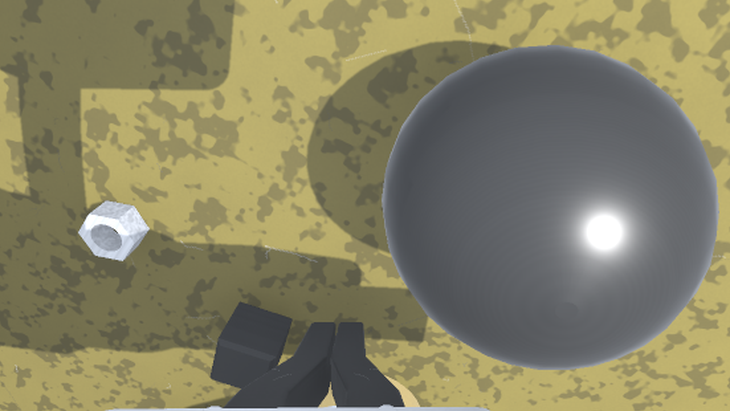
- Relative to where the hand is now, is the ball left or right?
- right
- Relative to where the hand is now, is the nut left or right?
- left
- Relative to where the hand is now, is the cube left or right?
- left
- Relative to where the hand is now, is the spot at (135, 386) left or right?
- left
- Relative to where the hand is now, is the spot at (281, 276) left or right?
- left
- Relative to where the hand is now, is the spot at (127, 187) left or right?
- left
